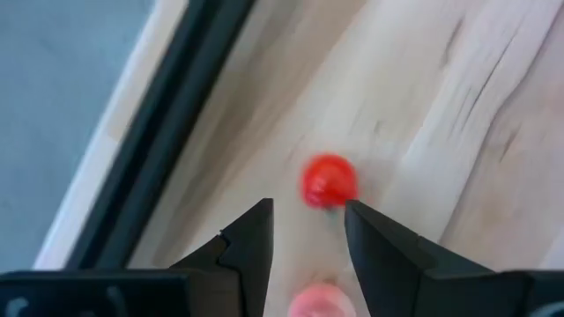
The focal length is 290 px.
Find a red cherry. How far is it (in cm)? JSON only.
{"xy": [330, 180], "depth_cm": 11.5}
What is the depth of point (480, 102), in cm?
11.9
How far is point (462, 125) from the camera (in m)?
0.120
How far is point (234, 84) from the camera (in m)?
0.117
